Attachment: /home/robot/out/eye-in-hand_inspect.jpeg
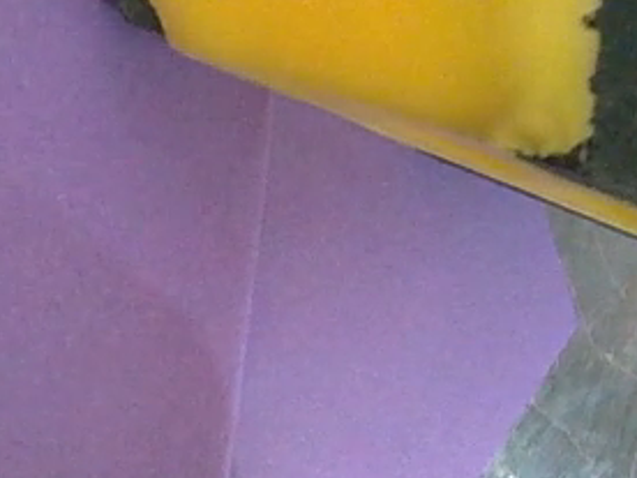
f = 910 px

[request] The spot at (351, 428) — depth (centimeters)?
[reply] approx. 10.1 cm
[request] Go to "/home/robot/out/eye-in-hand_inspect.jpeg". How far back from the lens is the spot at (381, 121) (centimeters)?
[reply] approx. 6.2 cm
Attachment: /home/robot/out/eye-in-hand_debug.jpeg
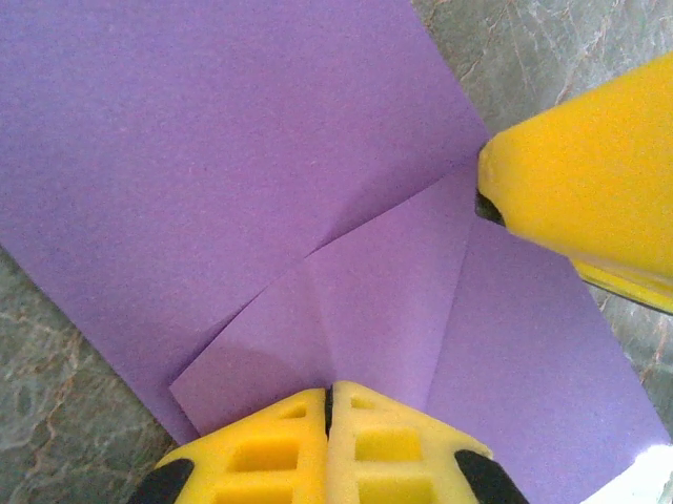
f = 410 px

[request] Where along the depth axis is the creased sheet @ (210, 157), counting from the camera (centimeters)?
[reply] approx. 7.6 cm
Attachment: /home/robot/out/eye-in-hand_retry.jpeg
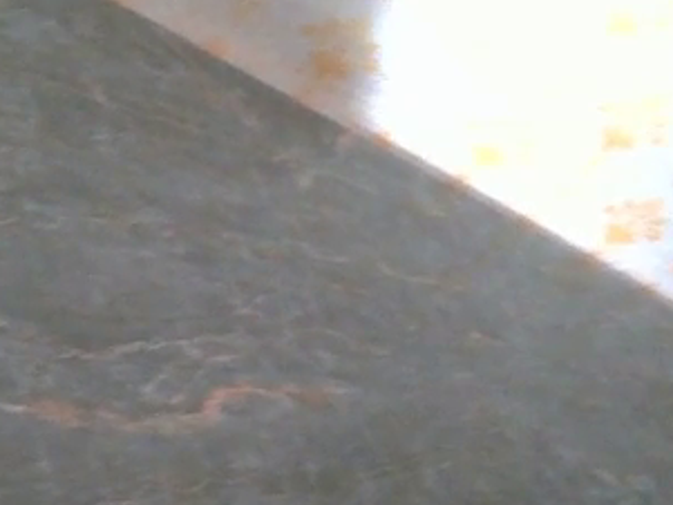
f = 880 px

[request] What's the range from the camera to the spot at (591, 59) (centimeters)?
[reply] approx. 63.4 cm
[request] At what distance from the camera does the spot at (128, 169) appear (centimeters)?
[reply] approx. 44.6 cm
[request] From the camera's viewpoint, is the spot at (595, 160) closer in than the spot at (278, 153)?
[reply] no
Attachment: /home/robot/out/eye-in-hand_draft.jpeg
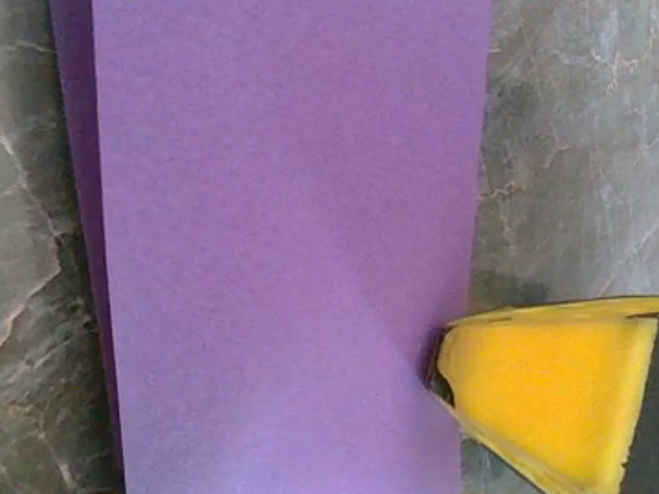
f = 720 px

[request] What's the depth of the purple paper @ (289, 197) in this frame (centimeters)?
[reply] approx. 11.3 cm
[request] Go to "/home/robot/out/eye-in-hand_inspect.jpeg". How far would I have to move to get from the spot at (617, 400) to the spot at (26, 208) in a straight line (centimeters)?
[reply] approx. 11.1 cm
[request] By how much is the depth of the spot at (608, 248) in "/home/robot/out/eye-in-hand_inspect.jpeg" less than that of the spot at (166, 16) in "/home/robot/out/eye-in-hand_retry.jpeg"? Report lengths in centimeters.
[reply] 42.0 cm
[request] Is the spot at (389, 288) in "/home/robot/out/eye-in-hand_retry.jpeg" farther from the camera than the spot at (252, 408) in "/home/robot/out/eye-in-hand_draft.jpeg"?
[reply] yes
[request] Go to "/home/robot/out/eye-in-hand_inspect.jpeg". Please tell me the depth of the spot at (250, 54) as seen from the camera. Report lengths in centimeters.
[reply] approx. 6.4 cm
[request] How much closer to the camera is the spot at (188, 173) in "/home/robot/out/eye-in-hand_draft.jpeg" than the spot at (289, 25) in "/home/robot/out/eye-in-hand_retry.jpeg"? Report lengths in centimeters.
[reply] 49.1 cm
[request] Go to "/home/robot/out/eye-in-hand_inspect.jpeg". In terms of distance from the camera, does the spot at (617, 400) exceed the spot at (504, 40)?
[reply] yes
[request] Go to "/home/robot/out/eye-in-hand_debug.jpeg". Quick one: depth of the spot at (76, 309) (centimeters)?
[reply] approx. 6.6 cm
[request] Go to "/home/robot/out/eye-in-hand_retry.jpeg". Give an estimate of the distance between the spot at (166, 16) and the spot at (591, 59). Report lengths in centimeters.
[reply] approx. 28.5 cm
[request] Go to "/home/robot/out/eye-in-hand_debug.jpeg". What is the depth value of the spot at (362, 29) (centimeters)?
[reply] approx. 9.7 cm
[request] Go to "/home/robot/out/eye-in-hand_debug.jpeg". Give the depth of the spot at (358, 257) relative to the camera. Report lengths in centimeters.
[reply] approx. 9.6 cm
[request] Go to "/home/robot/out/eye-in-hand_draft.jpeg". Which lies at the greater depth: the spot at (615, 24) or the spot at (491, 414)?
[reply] the spot at (615, 24)
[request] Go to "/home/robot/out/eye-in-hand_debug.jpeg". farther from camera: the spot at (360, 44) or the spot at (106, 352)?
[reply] the spot at (360, 44)
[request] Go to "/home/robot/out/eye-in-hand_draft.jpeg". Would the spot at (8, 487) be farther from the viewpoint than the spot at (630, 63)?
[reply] no
